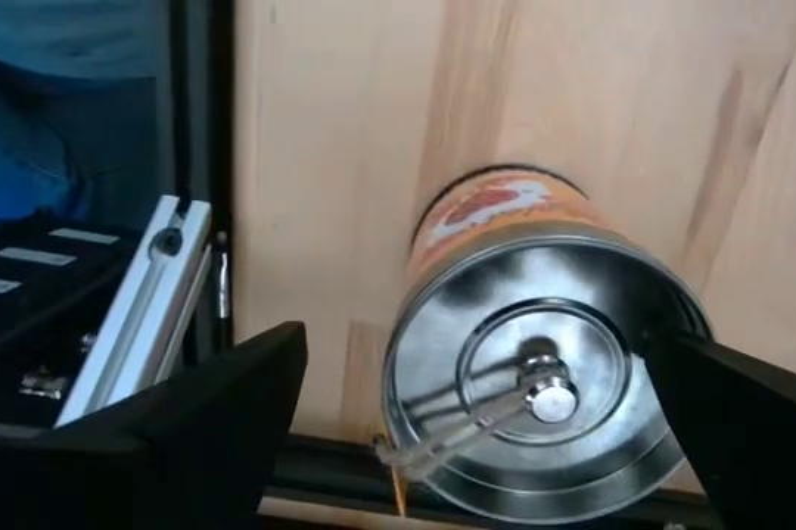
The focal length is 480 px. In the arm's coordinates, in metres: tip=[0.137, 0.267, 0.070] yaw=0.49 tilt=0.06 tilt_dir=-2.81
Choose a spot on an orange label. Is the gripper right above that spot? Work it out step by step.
Orange label: at (509, 198)
Going straight down, the gripper lands at: (483, 340)
Offset right in the image ≈ 0.007 m
Offset up in the image ≈ 0.026 m
Image right, in the arm's axes = (cos(yaw), sin(yaw)) = (cos(0.49), sin(0.49)) = (0.882, 0.471)
Image up, in the arm's axes = (-sin(yaw), cos(yaw)) = (-0.471, 0.882)
Move = offset right · image right + offset up · image up = 0.007 · (0.882, 0.471) + 0.026 · (-0.471, 0.882) = (-0.006, 0.026) m
Goal = tip + move = (0.137, 0.267) + (-0.006, 0.026) = (0.131, 0.293) m
Length of the move = √((-0.006)² + 0.026²) = 0.027 m
Lined up (within 0.02 m)? 0.027 ≥ 0.02, so no
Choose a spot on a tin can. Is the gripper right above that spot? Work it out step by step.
Tin can: at (535, 289)
Going straight down, the gripper lands at: (483, 340)
Offset right in the image ≈ 0.011 m
Offset up in the image ≈ 0.012 m
Image right, in the arm's axes = (cos(yaw), sin(yaw)) = (cos(0.49), sin(0.49)) = (0.882, 0.471)
Image up, in the arm's axes = (-sin(yaw), cos(yaw)) = (-0.471, 0.882)
Move = offset right · image right + offset up · image up = 0.011 · (0.882, 0.471) + 0.012 · (-0.471, 0.882) = (0.004, 0.016) m
Goal = tip + move = (0.137, 0.267) + (0.004, 0.016) = (0.141, 0.283) m
Length of the move = √(0.004² + 0.016²) = 0.016 m
Lined up (within 0.02 m)? 0.016 < 0.02, so yes
